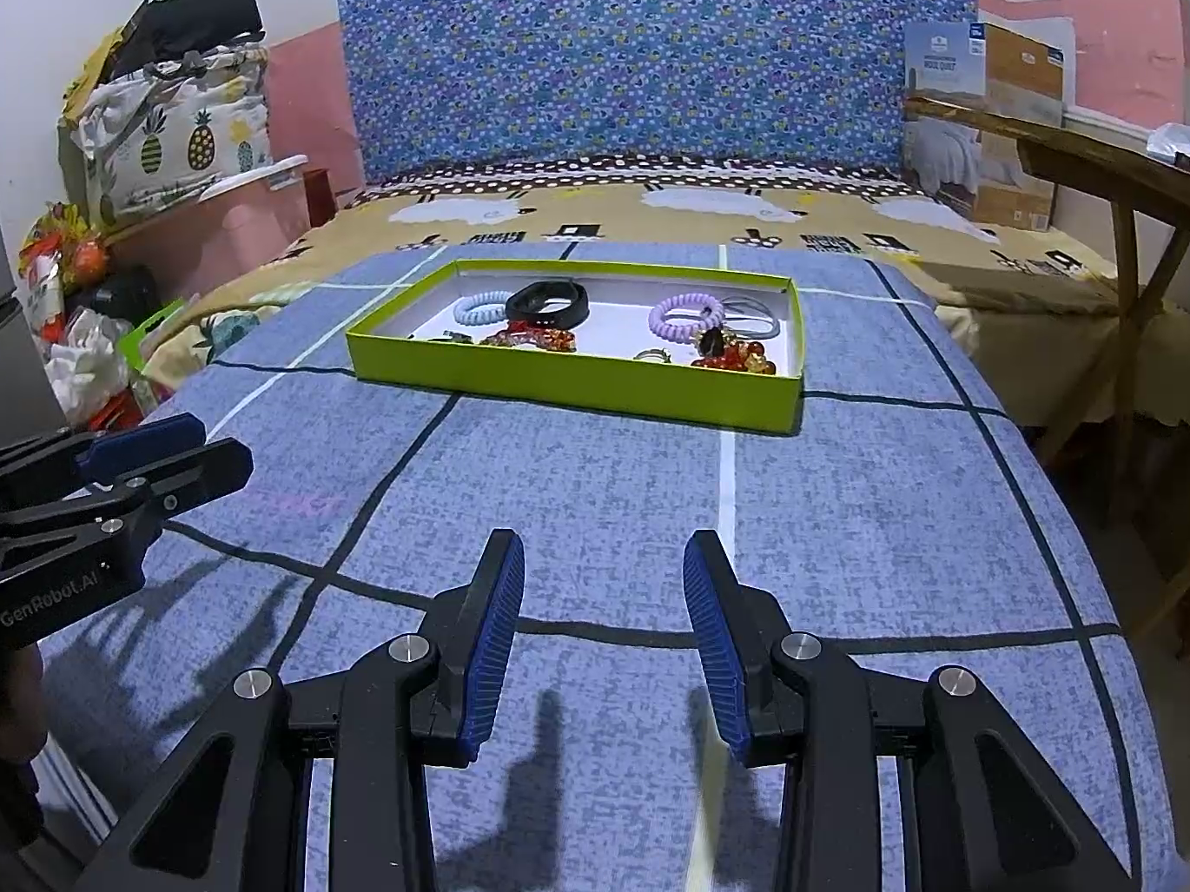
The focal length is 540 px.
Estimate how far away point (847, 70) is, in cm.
118.2
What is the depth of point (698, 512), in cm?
22.2
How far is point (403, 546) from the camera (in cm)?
21.0
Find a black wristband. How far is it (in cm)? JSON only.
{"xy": [524, 308], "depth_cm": 39.0}
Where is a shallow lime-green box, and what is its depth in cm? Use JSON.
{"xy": [388, 344], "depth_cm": 30.9}
